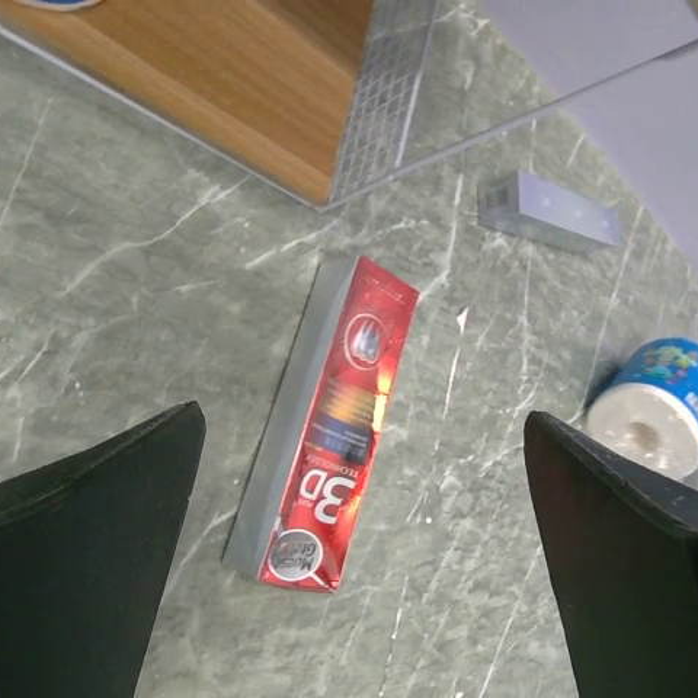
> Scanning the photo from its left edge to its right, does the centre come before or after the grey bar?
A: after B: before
B
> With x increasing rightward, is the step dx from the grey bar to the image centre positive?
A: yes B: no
B
